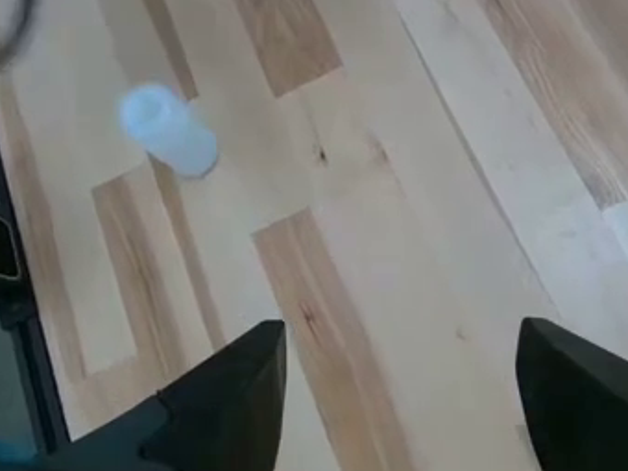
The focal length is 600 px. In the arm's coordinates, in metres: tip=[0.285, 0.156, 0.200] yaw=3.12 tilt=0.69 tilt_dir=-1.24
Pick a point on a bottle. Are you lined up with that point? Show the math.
Bottle: at (159, 120)
Going straight down, the gripper lands at: (480, 390)
Error right in the image ≈ -0.149 m
Error up in the image ≈ 0.135 m
Image right, in the arm's axes = (cos(yaw), sin(yaw)) = (cos(3.12), sin(3.12)) = (-1.000, 0.022)
Image up, in the arm's axes = (-sin(yaw), cos(yaw)) = (-0.022, -1.000)
Move = error right * image right + error up * image up = -0.149 * (-1.000, 0.022) + 0.135 * (-0.022, -1.000) = (0.146, -0.138) m
New position = tip + move = (0.285, 0.156) + (0.146, -0.138) = (0.431, 0.018) m
Length of the move = sqrt(0.146^2 + (-0.138)^2) = 0.201 m
Lined up (within 0.02 m)? 0.201 >= 0.02, so no
